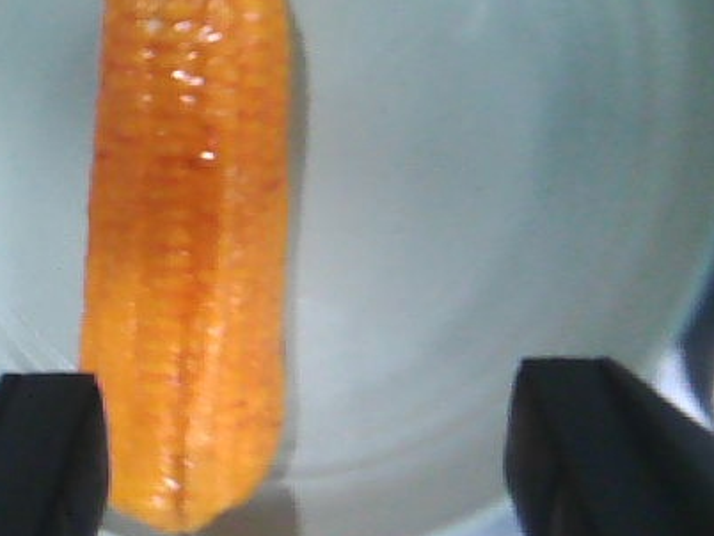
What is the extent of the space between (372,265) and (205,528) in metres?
0.071

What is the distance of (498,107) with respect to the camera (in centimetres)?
18.7

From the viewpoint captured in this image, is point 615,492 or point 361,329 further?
point 361,329

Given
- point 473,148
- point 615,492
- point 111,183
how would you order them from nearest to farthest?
point 615,492, point 111,183, point 473,148

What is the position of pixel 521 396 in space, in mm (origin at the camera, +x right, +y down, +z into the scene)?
(21, 17, 119)

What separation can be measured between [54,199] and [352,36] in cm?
8.4

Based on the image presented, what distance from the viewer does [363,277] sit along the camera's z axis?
0.200 meters

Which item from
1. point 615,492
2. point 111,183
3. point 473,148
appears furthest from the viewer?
point 473,148

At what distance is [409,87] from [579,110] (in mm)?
36

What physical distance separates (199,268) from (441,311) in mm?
57

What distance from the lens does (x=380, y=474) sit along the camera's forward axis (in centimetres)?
20.0

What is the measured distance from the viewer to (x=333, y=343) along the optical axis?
0.204 metres

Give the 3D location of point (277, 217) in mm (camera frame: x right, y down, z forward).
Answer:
(-17, -11, 183)

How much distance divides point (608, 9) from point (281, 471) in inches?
4.87

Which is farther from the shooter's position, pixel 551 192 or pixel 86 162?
pixel 86 162

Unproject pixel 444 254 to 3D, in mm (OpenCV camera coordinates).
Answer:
(19, -3, 195)

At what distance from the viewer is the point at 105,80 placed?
0.546ft

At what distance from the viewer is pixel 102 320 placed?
0.573ft

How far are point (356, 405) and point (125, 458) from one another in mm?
54

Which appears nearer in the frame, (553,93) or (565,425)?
(565,425)

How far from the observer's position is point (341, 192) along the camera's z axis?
7.76 inches

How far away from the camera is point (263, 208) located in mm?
179

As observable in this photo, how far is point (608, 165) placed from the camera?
0.179 m
